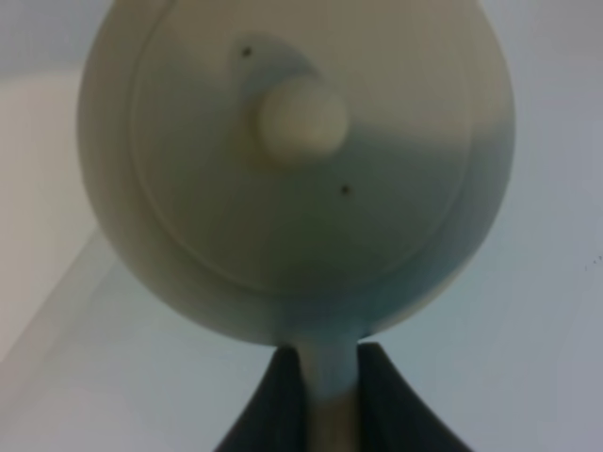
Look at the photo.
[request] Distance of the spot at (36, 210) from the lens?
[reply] 288 millimeters
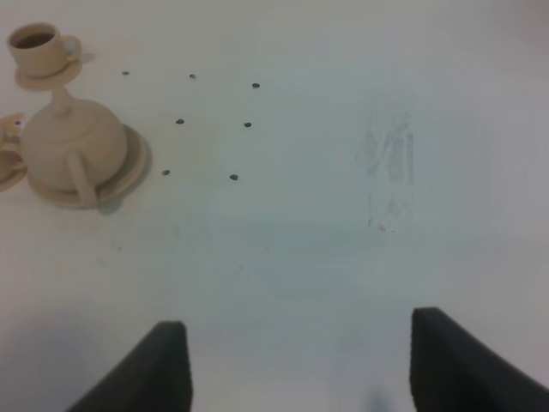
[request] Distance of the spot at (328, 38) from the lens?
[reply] 613 millimeters
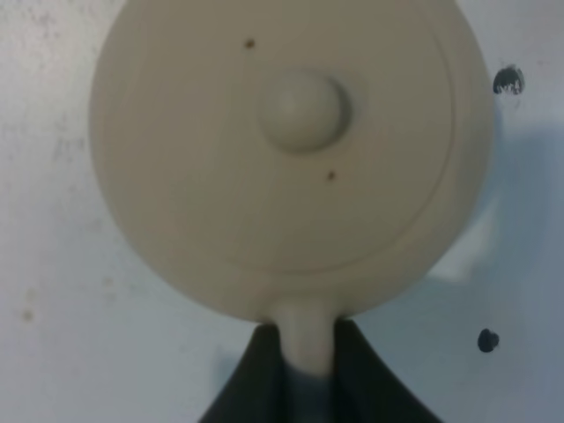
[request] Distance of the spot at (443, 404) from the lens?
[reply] 188 millimeters
